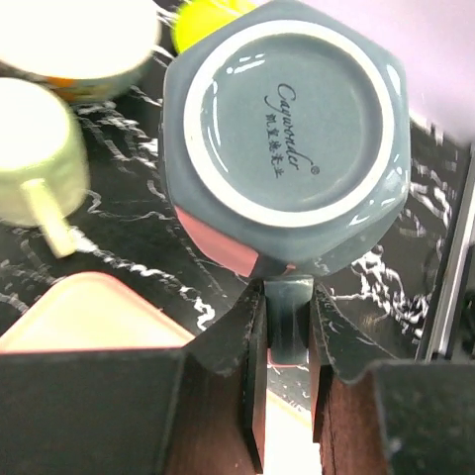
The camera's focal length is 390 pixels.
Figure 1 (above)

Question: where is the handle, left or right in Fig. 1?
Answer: left

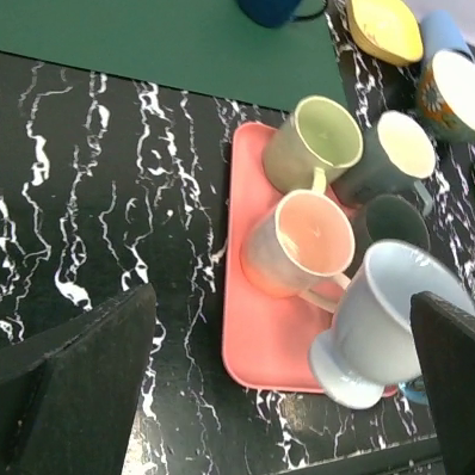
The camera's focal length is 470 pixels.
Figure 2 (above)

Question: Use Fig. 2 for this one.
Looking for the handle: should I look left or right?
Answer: right

